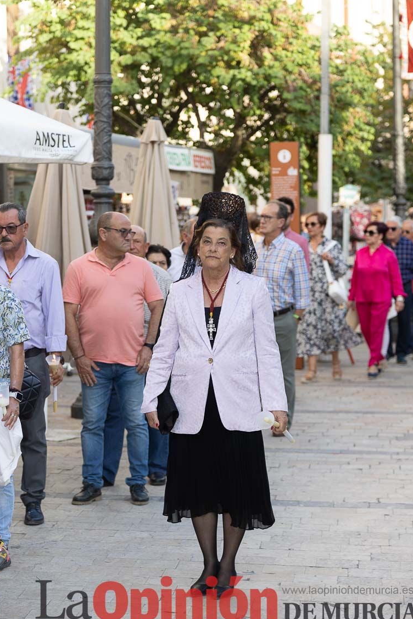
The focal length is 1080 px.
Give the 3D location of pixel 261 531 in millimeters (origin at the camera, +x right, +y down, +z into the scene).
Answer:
(330, 1327, 6470)

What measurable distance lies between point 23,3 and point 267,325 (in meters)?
16.3

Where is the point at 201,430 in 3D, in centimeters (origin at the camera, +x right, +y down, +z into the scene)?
(-2, 58, 520)

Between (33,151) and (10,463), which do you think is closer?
(10,463)

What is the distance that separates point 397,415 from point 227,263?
232 inches

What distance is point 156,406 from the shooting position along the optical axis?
17.3ft

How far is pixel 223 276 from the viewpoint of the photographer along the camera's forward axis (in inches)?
209

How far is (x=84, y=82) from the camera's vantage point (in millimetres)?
21217

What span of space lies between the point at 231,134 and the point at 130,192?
8.50 meters

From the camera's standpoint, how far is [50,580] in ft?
18.0

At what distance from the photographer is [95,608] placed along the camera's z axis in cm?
509

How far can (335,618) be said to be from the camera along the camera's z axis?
4.94 metres

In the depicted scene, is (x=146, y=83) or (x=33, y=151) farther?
(x=146, y=83)

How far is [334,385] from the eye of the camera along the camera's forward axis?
12.9m

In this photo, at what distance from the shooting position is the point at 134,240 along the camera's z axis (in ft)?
25.5

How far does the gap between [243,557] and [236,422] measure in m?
1.14

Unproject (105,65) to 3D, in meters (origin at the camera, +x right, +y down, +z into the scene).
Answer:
(-0.88, -2.15, 9.47)

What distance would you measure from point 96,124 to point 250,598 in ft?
17.6

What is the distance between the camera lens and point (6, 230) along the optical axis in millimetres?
6393

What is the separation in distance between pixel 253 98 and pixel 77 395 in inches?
448

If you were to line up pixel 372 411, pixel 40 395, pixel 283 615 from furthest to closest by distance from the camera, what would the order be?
pixel 372 411, pixel 40 395, pixel 283 615

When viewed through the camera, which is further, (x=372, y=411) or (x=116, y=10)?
(x=116, y=10)

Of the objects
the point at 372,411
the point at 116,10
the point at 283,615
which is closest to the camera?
the point at 283,615
